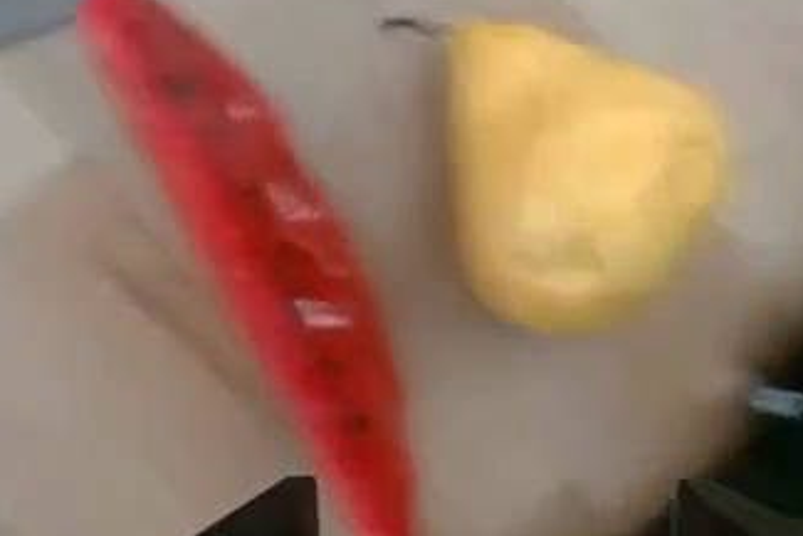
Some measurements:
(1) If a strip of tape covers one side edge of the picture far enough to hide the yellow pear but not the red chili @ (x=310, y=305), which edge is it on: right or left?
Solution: right
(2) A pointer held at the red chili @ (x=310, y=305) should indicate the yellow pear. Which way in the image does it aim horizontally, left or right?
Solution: right
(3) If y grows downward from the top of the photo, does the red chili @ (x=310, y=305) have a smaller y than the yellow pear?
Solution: no
